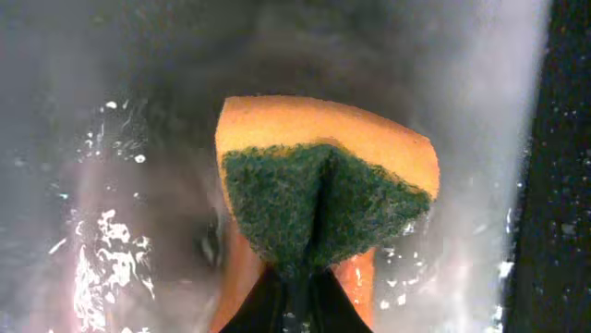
The side-to-side move that centers the gripper on the sponge at x=322, y=200 is 0.7 centimeters right.
In the camera picture, the jaws need to travel toward the sponge at x=322, y=200 by going up.
